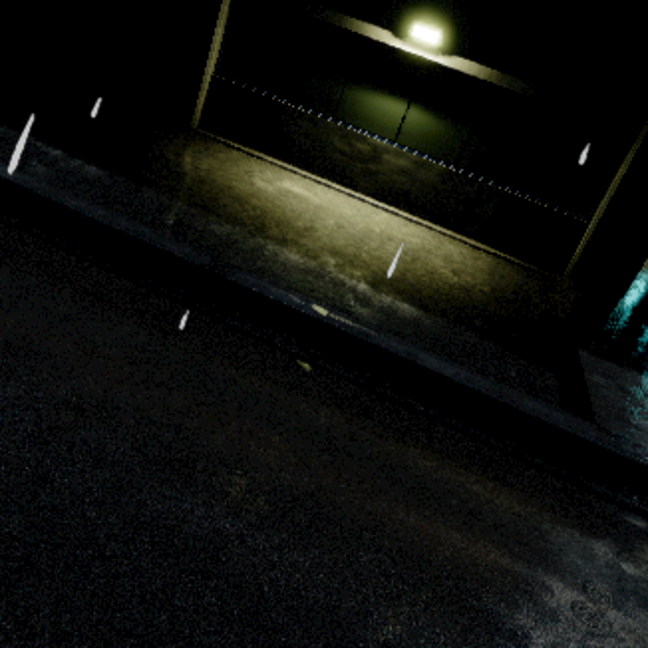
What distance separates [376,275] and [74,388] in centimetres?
487

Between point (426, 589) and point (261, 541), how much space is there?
107 centimetres

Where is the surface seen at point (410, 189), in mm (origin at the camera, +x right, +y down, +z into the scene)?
(1489, -2376, 10956)

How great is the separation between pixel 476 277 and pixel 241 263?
12.1 ft

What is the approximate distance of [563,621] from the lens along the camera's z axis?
4267 mm

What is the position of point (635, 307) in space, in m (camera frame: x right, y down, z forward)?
(5.00, -0.32, 10.39)

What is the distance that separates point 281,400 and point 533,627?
2.38 m

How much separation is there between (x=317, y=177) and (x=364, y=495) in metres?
7.63

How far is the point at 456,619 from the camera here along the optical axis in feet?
13.0

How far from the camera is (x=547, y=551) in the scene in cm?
481

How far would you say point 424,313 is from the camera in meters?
8.18

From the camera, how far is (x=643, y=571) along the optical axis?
499 centimetres

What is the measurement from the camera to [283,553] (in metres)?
3.94

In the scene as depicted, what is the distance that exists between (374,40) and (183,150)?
3637 mm

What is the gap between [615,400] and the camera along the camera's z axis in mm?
6895

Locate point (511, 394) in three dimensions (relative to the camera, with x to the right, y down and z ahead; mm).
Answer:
(1772, 640, 6141)

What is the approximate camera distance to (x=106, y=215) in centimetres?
655

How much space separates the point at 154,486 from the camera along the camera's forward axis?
4038 mm
